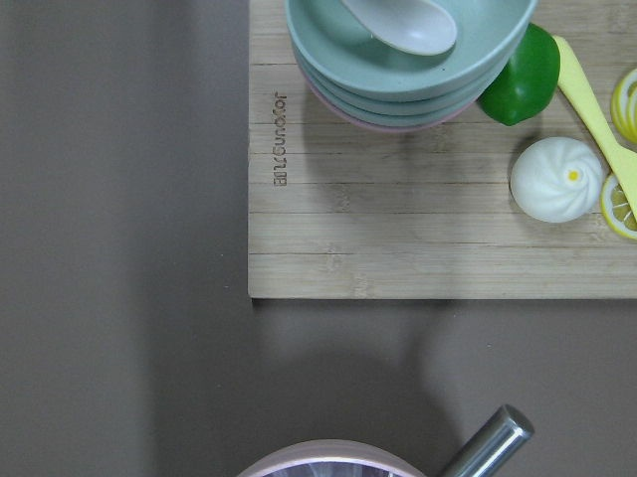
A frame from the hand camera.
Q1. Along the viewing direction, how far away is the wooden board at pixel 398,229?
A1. 34.6 cm.

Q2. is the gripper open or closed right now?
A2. can't tell, no clear jaws in view

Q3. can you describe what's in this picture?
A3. a wooden board on a dark grey surface holds a stack of bowls with a white spoon in the top one, a green pepper-like item, a white swirled bun-like item, yellow slices and a yellow-green utensil, with a pink-rimmed round object and a metal cylinder at the bottom edge.

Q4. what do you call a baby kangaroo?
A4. a joey

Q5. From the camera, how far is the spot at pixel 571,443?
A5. 35.0 cm.

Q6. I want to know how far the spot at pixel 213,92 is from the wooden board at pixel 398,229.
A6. 17.9 cm.

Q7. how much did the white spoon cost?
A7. i can't tell the spoon's price from a photo.

